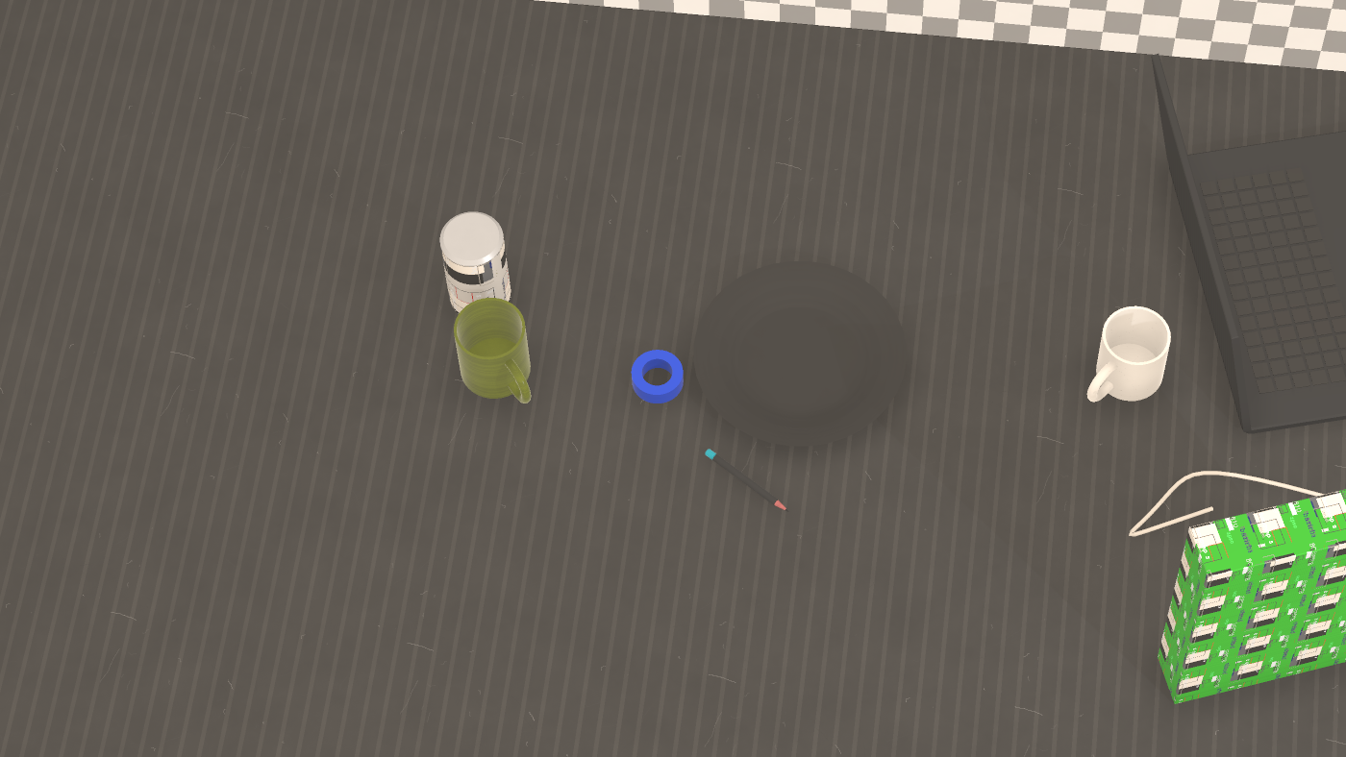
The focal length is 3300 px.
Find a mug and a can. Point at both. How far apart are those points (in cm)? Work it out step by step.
Mug: at (493, 349), depth ~ 348.6 cm
Can: at (474, 259), depth ~ 340.3 cm
Gap in the image plane ~ 9.3 cm
Depth gap = 348.6 - 340.3 = 8.3 cm
Straight-line distance = sqrt(gap in the image plane**2 + depth gap**2) = sqrt(9.3**2 + 8.3**2) = 12.5 cm
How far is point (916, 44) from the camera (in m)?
3.666
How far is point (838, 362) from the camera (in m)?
3.467
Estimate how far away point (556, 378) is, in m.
3.472
